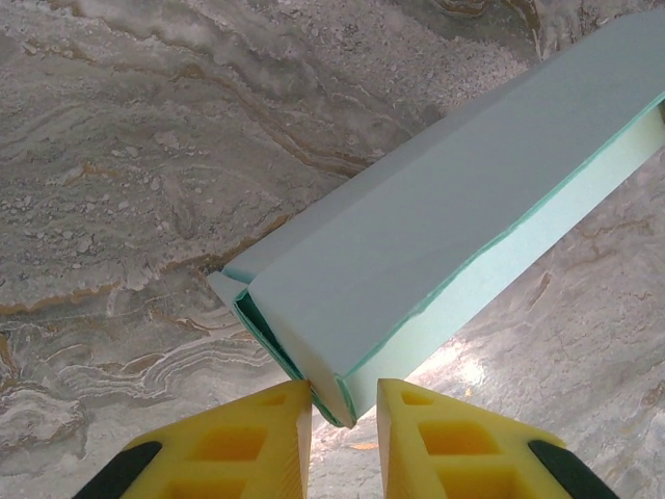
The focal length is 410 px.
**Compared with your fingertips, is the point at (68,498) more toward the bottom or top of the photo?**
bottom

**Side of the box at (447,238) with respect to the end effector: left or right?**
right

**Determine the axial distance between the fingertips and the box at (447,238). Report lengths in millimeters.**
9 mm

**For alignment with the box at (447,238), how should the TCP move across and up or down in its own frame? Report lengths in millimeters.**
right 21 mm, up 37 mm

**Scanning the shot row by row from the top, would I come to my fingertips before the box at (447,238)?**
no

